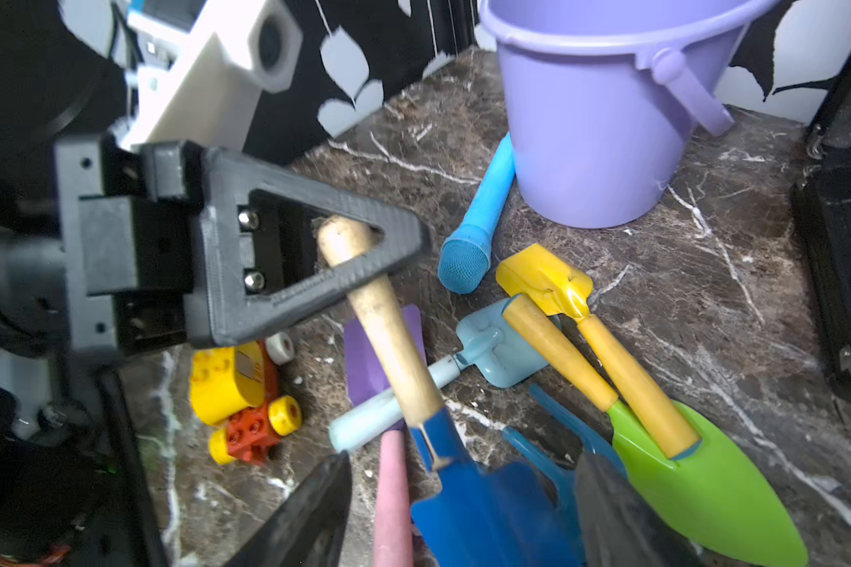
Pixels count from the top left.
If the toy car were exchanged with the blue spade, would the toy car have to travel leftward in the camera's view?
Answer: no
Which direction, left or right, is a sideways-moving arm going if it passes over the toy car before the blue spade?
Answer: right
